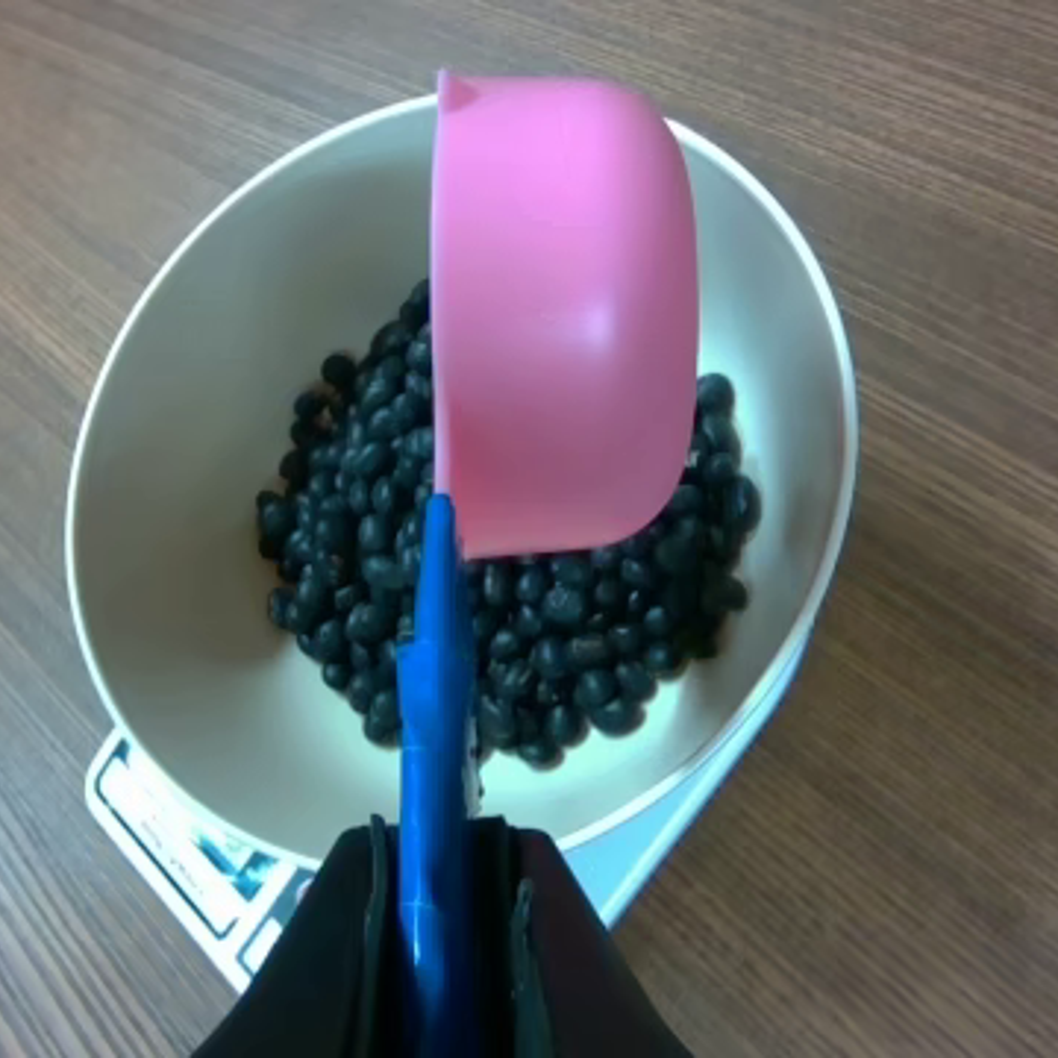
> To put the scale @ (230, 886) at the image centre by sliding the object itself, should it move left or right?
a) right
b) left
a
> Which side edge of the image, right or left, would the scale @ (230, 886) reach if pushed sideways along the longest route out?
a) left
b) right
b
